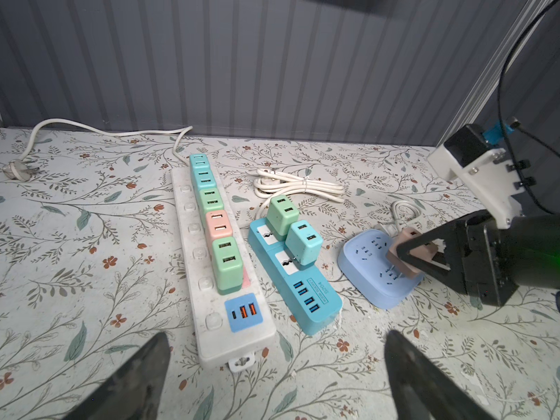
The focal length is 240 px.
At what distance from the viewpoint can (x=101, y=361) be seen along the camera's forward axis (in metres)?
0.224

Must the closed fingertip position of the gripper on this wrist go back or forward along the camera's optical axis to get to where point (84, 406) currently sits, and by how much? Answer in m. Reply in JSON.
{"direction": "back", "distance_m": 0.033}

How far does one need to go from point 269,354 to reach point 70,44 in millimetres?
612

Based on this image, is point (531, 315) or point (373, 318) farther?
point (531, 315)

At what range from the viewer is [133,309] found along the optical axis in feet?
0.860

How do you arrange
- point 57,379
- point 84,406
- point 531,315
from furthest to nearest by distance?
1. point 531,315
2. point 57,379
3. point 84,406

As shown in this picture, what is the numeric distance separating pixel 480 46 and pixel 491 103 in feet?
0.502

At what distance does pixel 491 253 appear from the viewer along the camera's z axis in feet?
0.648

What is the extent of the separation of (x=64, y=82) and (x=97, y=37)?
116 millimetres

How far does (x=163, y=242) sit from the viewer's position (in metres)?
0.333

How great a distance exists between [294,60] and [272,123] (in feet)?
0.479

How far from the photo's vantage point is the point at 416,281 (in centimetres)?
32.0

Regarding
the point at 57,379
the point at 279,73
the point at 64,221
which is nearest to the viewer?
the point at 57,379

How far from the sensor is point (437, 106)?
71.6cm

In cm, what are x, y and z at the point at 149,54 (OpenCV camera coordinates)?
(-26.6, -29.8, 47.7)

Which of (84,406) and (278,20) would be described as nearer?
(84,406)

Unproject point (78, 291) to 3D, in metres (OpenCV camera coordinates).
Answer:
(-0.230, 0.086, 0.265)

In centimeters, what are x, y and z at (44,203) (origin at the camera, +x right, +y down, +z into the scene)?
(-34.8, -0.9, 34.3)

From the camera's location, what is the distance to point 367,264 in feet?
1.072

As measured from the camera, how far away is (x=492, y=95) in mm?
684

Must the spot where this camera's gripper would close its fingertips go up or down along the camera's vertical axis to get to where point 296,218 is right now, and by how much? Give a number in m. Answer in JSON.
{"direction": "up", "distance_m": 0.040}

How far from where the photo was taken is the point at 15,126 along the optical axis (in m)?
0.501

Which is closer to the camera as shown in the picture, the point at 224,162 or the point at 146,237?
the point at 146,237

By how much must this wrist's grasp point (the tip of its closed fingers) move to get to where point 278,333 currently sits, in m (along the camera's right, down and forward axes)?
(0.000, 0.081, 0.177)

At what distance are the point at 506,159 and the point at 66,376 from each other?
0.439 metres

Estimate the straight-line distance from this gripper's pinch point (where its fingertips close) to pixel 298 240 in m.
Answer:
0.191

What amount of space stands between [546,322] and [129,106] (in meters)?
0.836
